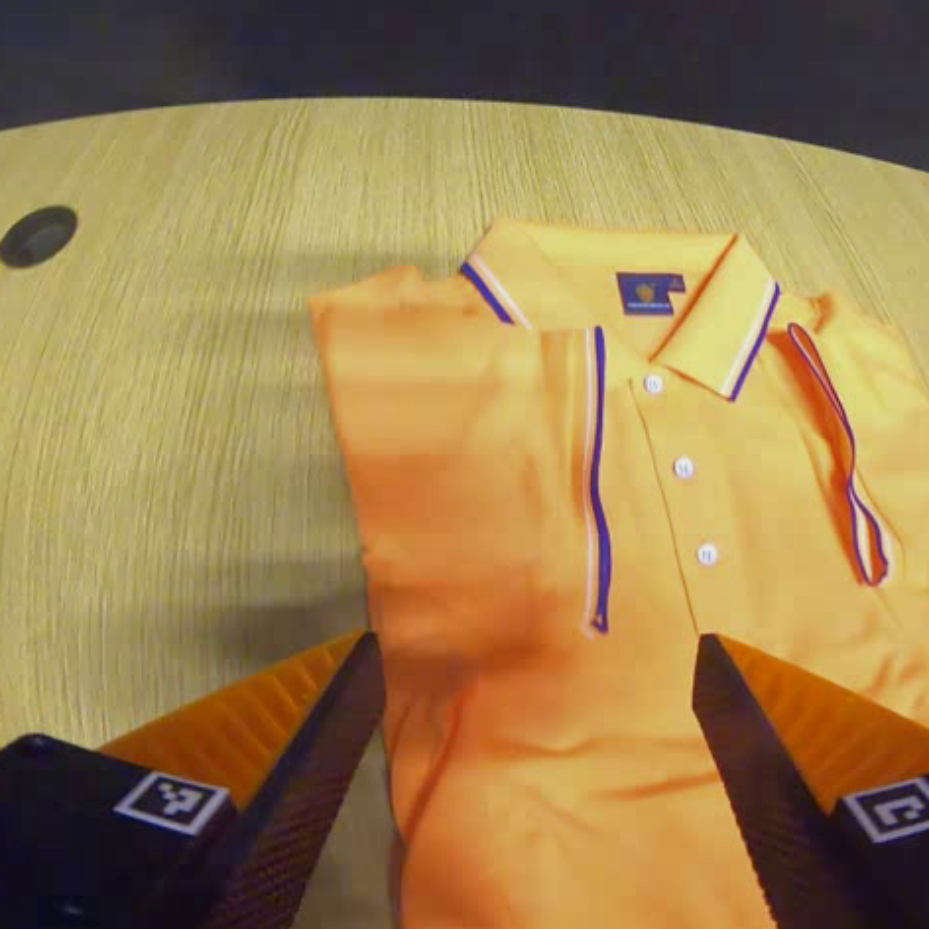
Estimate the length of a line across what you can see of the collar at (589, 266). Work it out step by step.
Actual size ≈ 16.4 cm
Edges: (488, 230), (768, 330)
Apparent size = √((768 - 488)² + (330 - 230)²) = 297 px
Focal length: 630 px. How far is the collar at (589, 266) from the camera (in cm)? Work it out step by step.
Distance from the camera = focal length × actual size / apparent size = 630 × 16.4 / 297 = 34.8 cm
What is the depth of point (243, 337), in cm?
28.1
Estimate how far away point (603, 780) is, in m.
0.197
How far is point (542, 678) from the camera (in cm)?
21.7
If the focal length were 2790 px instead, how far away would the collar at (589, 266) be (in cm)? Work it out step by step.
Distance from the camera = focal length × actual size / apparent size = 2790 × 16.4 / 297 = 154.1 cm
